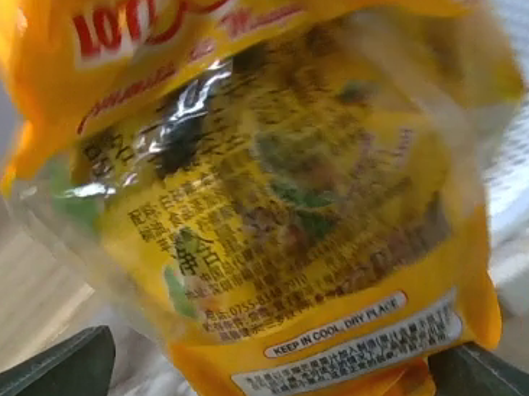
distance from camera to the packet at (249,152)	9 centimetres
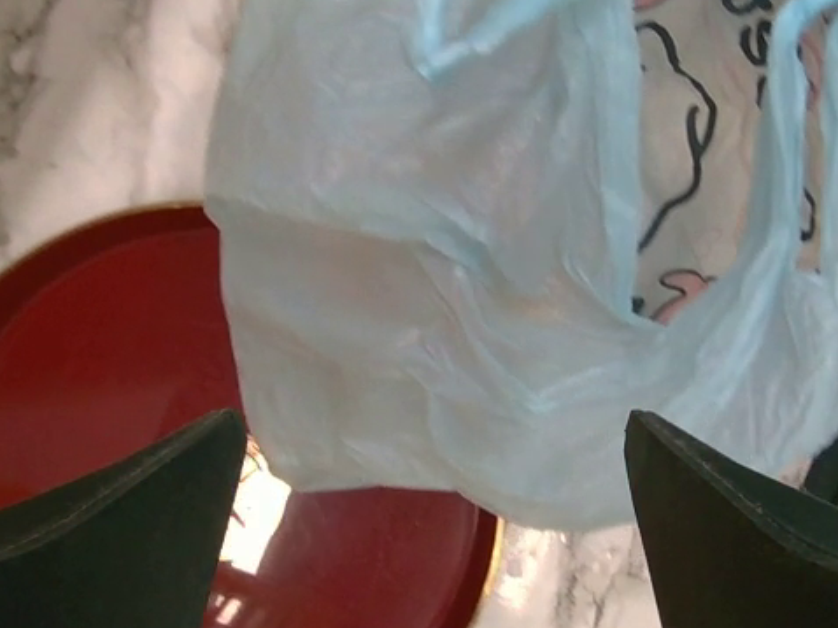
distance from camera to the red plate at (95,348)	36 centimetres
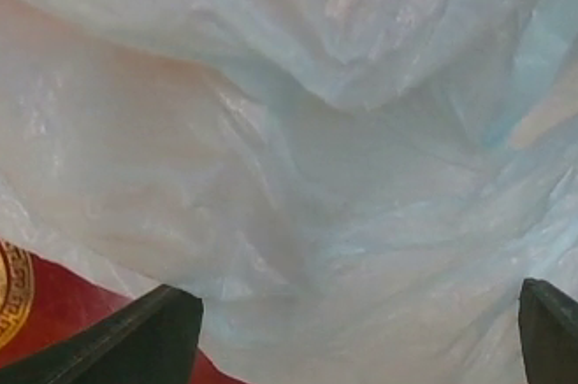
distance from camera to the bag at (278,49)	12 centimetres
